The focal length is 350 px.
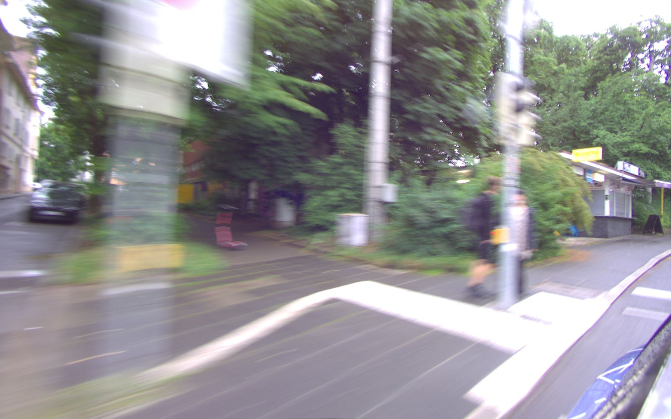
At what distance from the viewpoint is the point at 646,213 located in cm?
1977

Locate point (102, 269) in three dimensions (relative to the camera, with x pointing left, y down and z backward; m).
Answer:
(4.20, 1.14, -6.38)

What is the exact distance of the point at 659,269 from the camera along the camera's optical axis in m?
8.35

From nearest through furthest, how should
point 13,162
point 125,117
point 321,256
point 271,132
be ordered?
point 125,117 < point 321,256 < point 271,132 < point 13,162

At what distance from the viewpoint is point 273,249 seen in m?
10.2

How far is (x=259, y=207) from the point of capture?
23.7 m

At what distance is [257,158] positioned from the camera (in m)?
15.6

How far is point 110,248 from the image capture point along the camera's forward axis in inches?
282

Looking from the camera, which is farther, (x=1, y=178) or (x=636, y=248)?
(x=1, y=178)

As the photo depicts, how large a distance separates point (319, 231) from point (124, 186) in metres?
5.76

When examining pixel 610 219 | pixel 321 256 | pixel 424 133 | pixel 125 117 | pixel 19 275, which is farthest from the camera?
pixel 610 219

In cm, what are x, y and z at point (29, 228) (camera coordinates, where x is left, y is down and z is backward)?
(1058, 79, -1219)

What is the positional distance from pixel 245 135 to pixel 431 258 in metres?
9.13

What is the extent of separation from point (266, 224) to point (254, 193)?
7.34 meters

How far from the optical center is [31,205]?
1425 cm

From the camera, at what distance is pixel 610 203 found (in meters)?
16.4

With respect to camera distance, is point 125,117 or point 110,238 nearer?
point 110,238

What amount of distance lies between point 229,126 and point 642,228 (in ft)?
73.6

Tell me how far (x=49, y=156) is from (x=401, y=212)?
2935 inches

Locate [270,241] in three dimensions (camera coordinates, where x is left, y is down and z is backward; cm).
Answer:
(206, 117, -1185)

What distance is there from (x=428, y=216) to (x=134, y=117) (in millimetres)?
6753

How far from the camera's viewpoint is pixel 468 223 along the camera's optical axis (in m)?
5.45

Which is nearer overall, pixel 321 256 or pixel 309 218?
pixel 321 256
